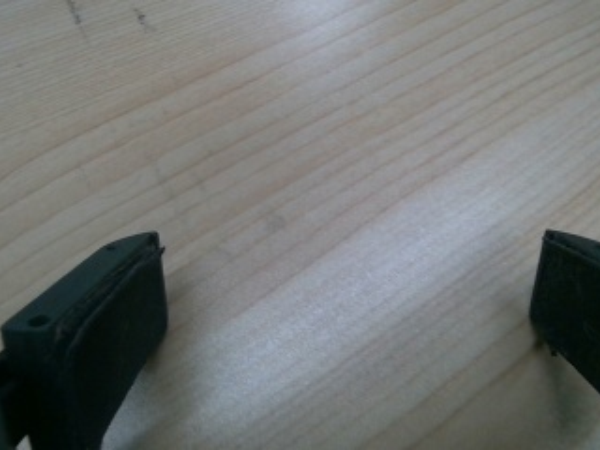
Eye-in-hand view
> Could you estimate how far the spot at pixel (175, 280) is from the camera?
0.103 m or so.
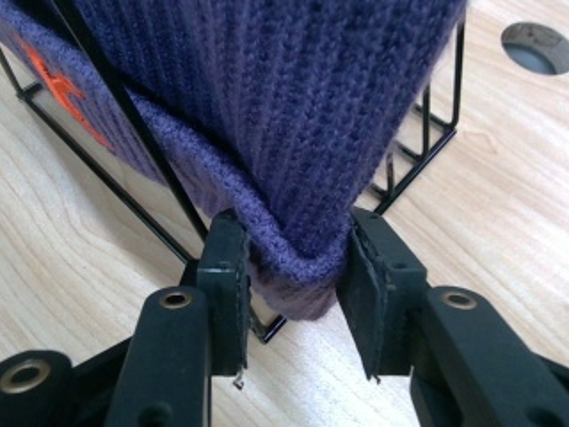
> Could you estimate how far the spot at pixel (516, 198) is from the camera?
0.210 m or so.
